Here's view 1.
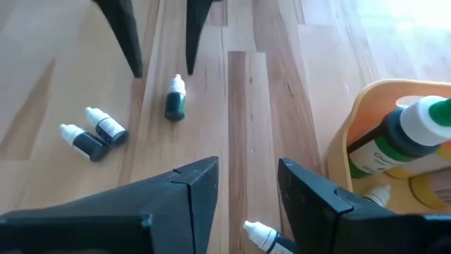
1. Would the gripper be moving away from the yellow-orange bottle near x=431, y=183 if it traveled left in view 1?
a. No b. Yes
b.
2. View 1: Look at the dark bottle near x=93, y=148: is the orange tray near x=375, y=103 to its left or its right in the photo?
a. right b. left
a.
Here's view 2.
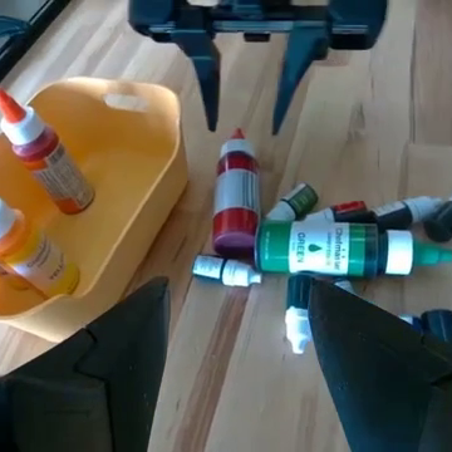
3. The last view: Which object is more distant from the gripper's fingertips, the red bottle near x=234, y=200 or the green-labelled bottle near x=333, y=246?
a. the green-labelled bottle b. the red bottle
b.
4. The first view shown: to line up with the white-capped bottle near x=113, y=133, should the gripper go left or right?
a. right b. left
b.
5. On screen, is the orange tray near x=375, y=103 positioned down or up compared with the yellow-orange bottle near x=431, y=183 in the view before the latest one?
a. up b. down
a.
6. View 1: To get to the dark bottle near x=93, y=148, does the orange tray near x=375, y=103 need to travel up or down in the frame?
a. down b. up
a.
